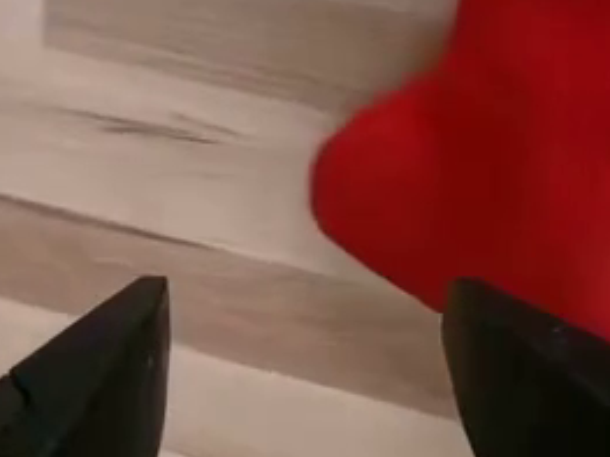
From the viewpoint of this photo, pixel x=291, y=397 is 0.277 m away.
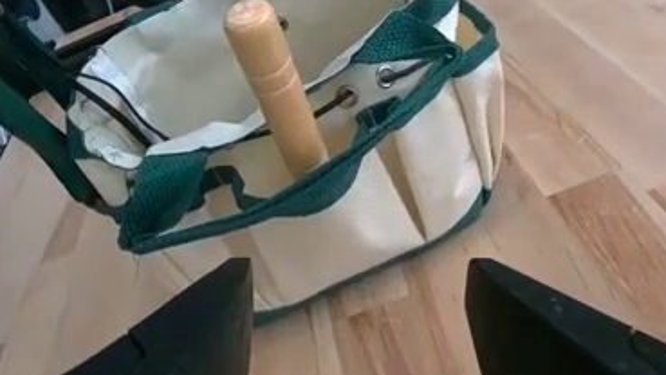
From the viewpoint of this photo, pixel x=401, y=69 is 0.225 m away.
